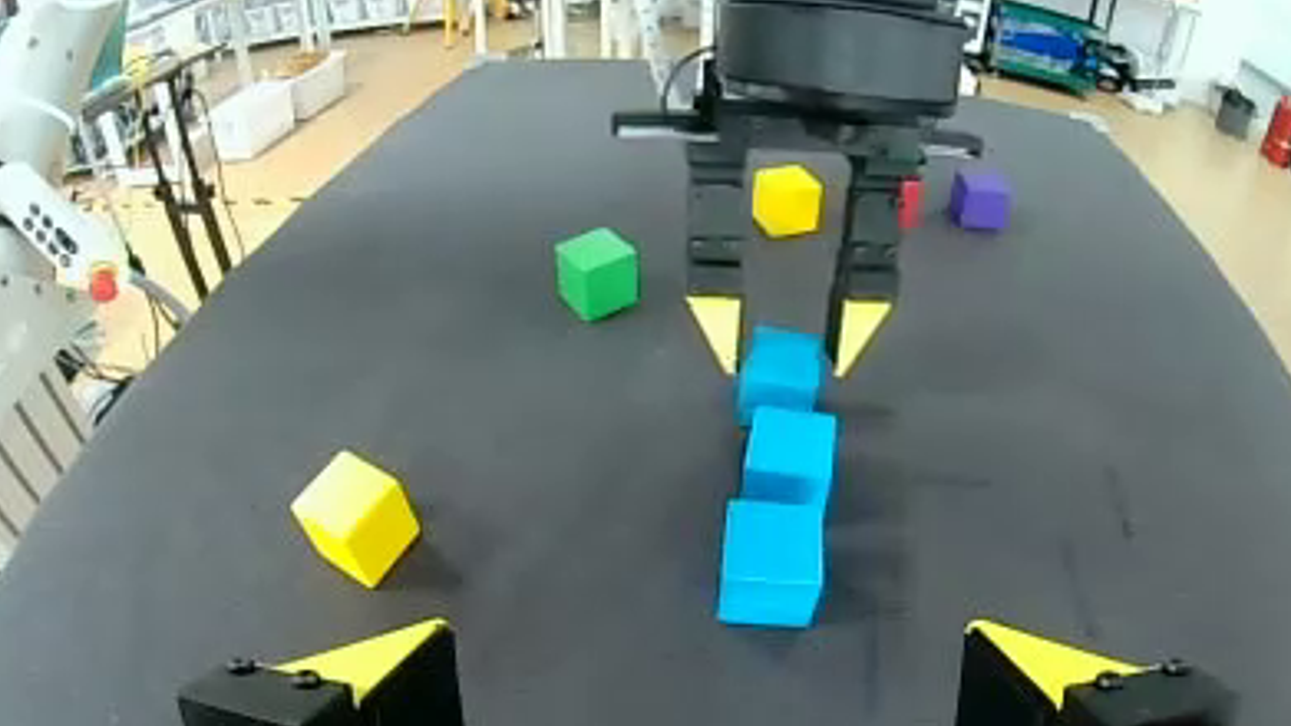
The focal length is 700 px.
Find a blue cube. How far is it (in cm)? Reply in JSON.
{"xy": [767, 542], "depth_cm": 21.1}
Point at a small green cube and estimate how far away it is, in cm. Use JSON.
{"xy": [599, 265], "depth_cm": 31.9}
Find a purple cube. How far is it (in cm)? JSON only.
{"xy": [982, 199], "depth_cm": 42.0}
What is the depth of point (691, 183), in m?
0.244
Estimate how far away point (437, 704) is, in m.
0.092
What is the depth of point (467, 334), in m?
0.323
